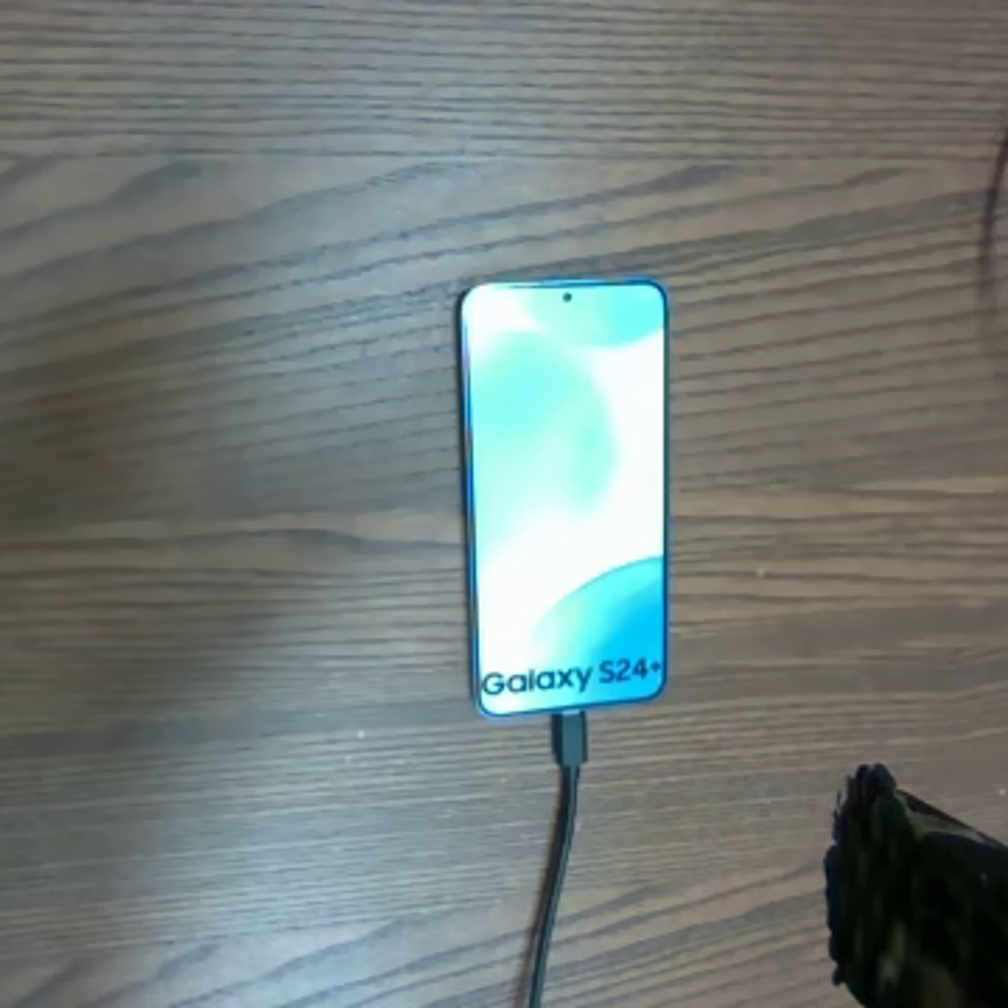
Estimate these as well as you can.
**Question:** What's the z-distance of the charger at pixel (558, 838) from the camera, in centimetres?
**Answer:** It's roughly 36.2 cm from the lens.

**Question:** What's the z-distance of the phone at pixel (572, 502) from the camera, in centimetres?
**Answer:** It's roughly 33.1 cm from the lens.

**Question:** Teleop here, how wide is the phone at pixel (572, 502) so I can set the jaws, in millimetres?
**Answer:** 75 mm or so.

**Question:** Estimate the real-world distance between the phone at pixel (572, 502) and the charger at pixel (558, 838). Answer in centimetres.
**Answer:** I'd say 13.7 cm.

